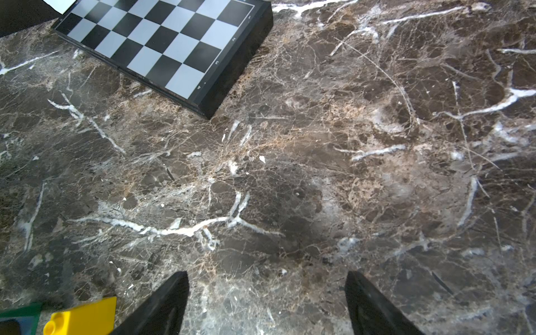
Is the fingertip distance to the black-and-grey checkered board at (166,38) shorter than 0.1 m? Reply YES or NO.
=> NO
